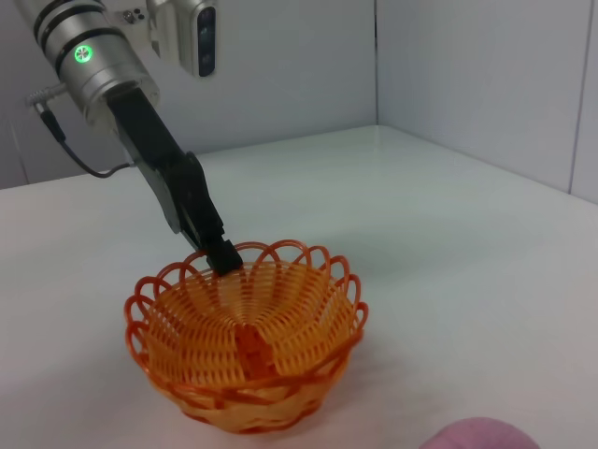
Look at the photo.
(1) is the basket at (247, 348) further away than 0.2 m from cam
(Y/N)
Solution: Y
(2) So how far away from us is the spot at pixel (471, 407) in this picture?
Solution: 0.31 m
(3) What is the distance between the spot at pixel (389, 14) and the basket at (247, 348), measured point to point?
Solution: 0.61 m
(4) The spot at pixel (233, 77) vs the spot at pixel (535, 25), which is nearer the lens?
Solution: the spot at pixel (535, 25)
(5) what is distance of the spot at pixel (245, 205) to the camera
Solution: 0.62 m
(6) What's the as-the-crow-flies distance from the spot at pixel (233, 77) to the spot at pixel (245, 205)?
Solution: 0.26 m
(7) Can you estimate how far the spot at pixel (416, 50) is from the spot at pixel (535, 25)?
Solution: 0.21 m
(8) please estimate depth for the spot at pixel (416, 50)
Solution: 0.76 m
